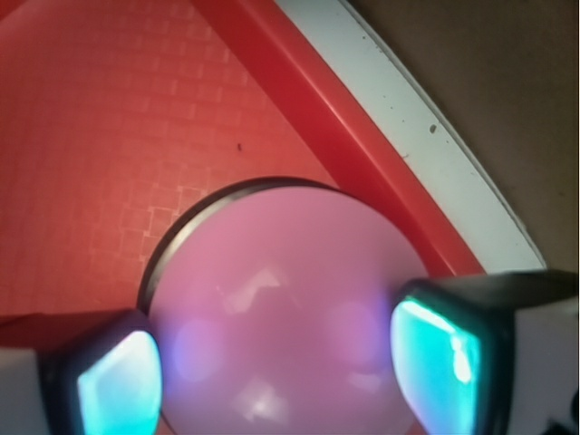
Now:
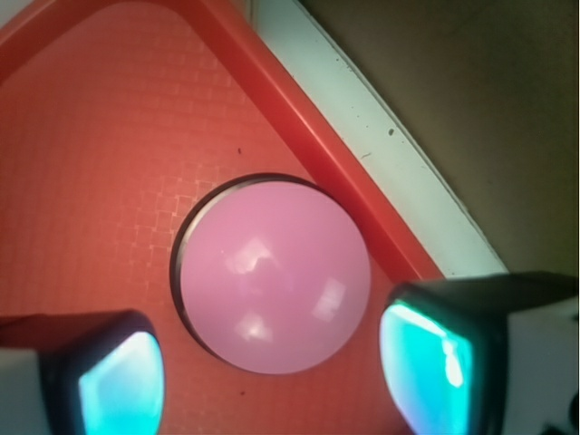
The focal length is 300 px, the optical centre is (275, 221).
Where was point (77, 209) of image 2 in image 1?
[12, 225]
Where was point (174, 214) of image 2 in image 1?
[146, 234]
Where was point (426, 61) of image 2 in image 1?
[489, 33]
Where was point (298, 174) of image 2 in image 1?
[318, 178]
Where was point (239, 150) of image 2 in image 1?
[239, 146]
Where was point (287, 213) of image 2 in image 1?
[319, 236]
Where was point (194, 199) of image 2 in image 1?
[175, 213]
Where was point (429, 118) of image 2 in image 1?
[485, 110]
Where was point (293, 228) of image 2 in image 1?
[328, 260]
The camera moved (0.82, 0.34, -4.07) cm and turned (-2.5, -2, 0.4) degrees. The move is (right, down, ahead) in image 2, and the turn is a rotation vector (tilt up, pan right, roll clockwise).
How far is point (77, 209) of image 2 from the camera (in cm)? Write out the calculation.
Match in image 1: (12, 225)
Lens distortion: too large to triangulate
Depth by eye ≈ 13.9 cm
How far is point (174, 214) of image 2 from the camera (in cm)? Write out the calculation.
Match in image 1: (146, 234)
Lens distortion: small
With the camera's turn undone = (146, 234) rotated by (2.5, 2, -0.4) degrees = (158, 222)
Shift in x = 158 - 174 = -16 px
Pixels from centre = 158 - 275 = -117 px
Depth = (focal length × move right - pixels from centre × move ahead) / shift = (300 × 0.82 - (-117) × (-4.07)) / (-16) = (246 - 476.19) / (-16) = -230.19 / (-16) = 14.4 cm
